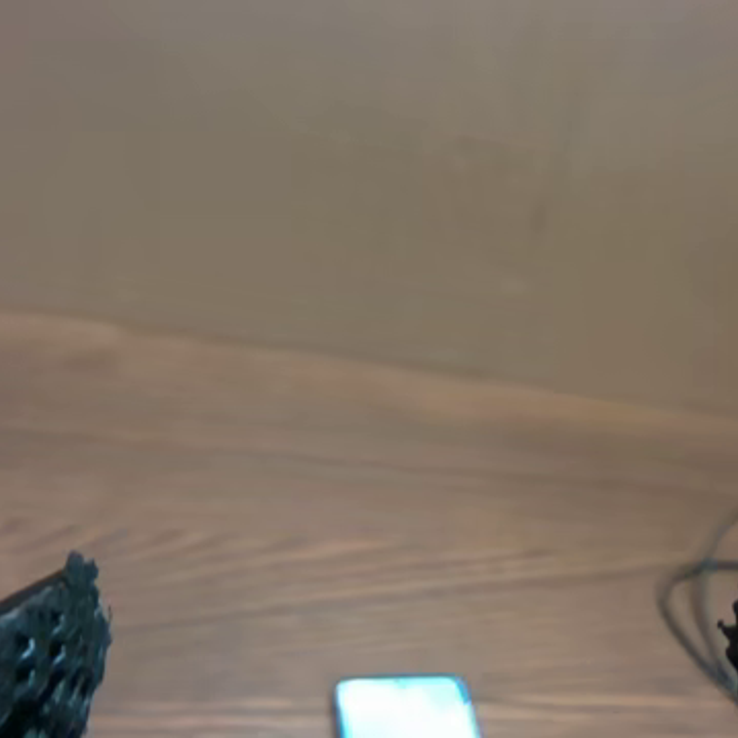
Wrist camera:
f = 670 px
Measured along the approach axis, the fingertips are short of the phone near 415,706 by 18 centimetres.
